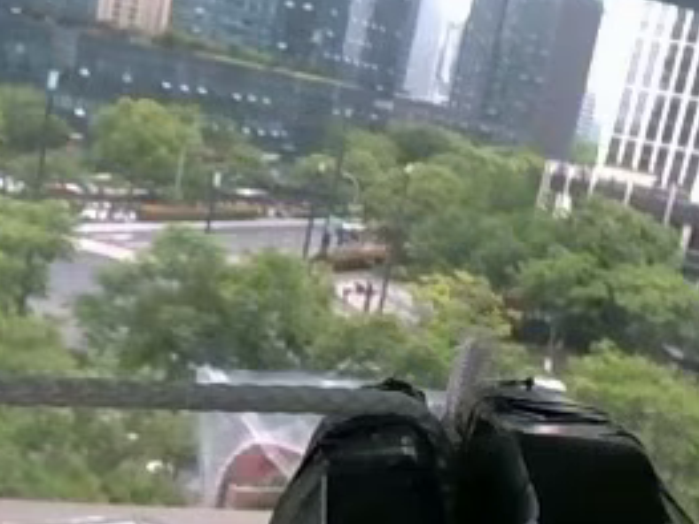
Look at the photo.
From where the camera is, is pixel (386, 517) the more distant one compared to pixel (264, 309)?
no

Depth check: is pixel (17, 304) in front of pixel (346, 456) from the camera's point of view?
no

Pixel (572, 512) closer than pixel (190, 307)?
yes

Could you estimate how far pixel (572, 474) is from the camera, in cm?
7.2

